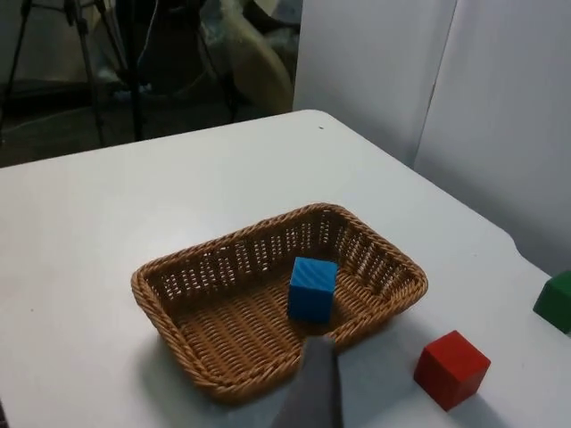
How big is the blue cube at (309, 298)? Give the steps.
True size ~ 7.0 cm
Endpoints: (307, 321), (315, 260)
Size in the image = sqrt((315 - 307)**2 + (321 - 260)**2) = 62 px
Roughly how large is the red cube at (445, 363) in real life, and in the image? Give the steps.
True size ~ 7.0 cm
Endpoints: (427, 346), (474, 392)
Size in the image = sqrt((474 - 427)**2 + (392 - 346)**2) = 66 px
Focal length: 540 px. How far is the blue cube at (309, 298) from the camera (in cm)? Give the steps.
Distance = focal length * true size / size in the image = 540 * 7.0 / 62 = 61.0 cm
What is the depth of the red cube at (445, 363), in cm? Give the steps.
Distance = focal length * true size / size in the image = 540 * 7.0 / 66 = 57.3 cm
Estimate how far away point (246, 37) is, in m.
2.02
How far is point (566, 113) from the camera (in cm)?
74.7
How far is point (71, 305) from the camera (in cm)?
61.9
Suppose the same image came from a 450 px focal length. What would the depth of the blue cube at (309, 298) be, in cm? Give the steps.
Distance = focal length * true size / size in the image = 450 * 7.0 / 62 = 50.8 cm
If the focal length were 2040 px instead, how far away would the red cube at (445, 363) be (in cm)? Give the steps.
Distance = focal length * true size / size in the image = 2040 * 7.0 / 66 = 216.4 cm
